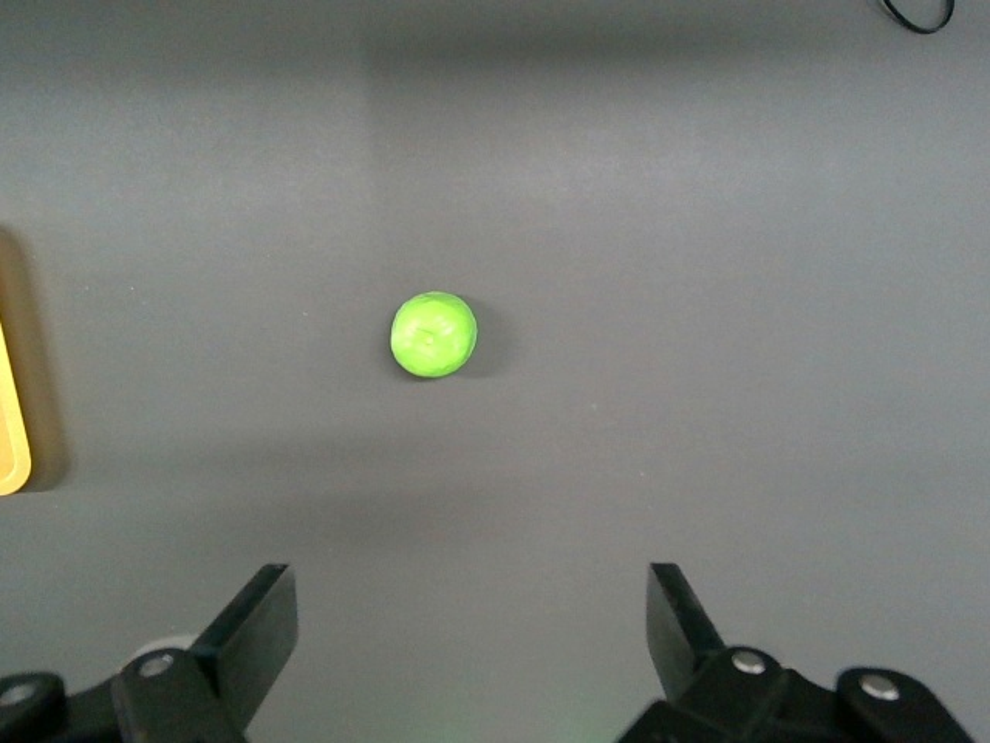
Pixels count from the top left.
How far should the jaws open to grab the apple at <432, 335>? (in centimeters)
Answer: 7.5 cm.
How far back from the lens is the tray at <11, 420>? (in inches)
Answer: 22.2 in.
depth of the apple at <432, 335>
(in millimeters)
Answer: 503 mm.
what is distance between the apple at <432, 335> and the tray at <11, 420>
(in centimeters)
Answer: 41.9 cm.
